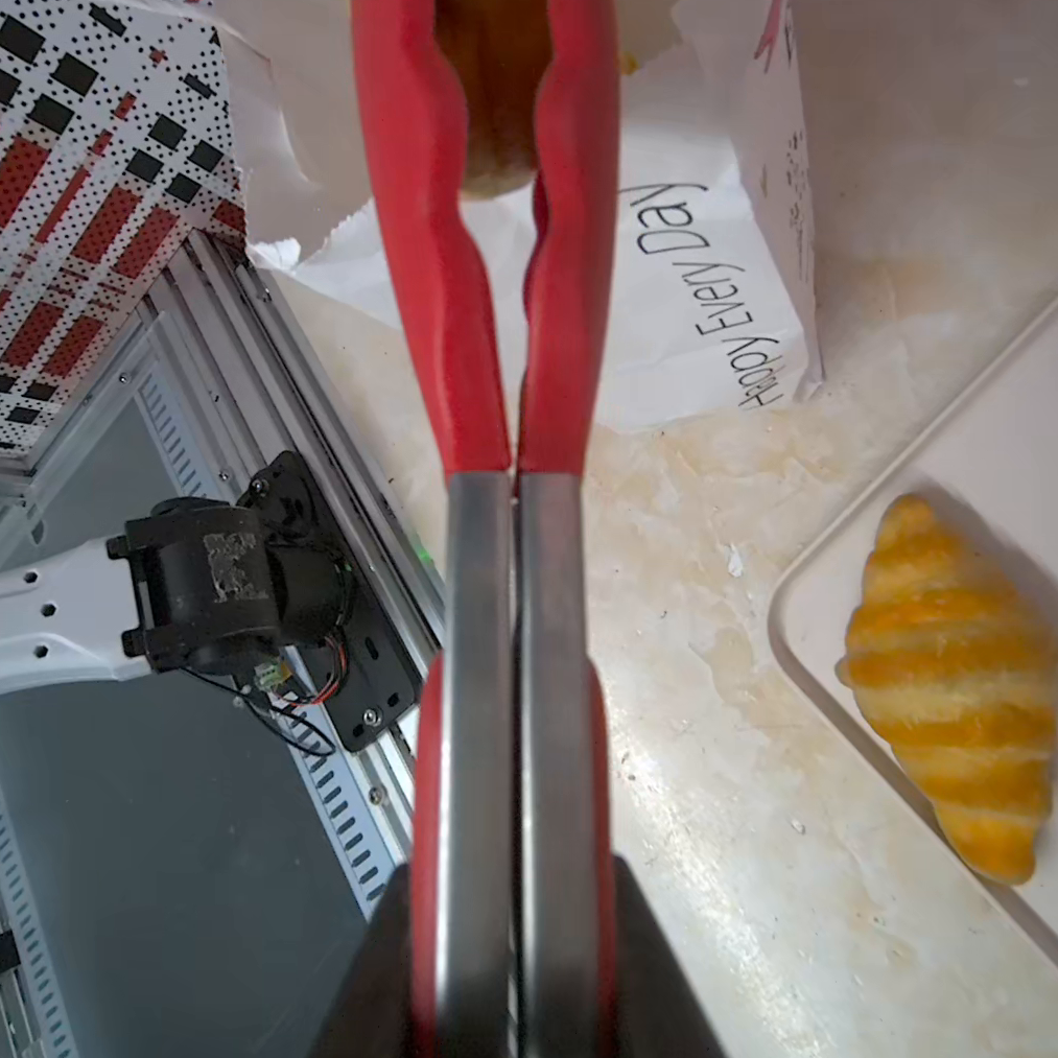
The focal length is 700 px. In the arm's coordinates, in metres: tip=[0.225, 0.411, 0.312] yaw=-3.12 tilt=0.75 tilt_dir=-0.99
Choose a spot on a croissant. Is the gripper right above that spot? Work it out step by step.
Croissant: at (951, 655)
Spot straight below the gripper: (768, 710)
Error right in the picture ≈ 0.077 m
Error up in the picture ≈ 0.028 m
Picture right, in the arm's axes = (cos(yaw), sin(yaw)) = (cos(-3.12), sin(-3.12)) = (-1.000, -0.022)
Picture up, in the arm's axes = (-sin(yaw), cos(yaw)) = (0.022, -1.000)
Move = error right × picture right + error up × picture up = 0.077 × (-1.000, -0.022) + 0.028 × (0.022, -1.000) = (-0.076, -0.030) m
Target = tip + move = (0.225, 0.411) + (-0.076, -0.030) = (0.149, 0.381) m
Length of the move = √((-0.076)² + (-0.030)²) = 0.082 m
Lined up (within 0.02 m)? 0.082 ≥ 0.02, so no
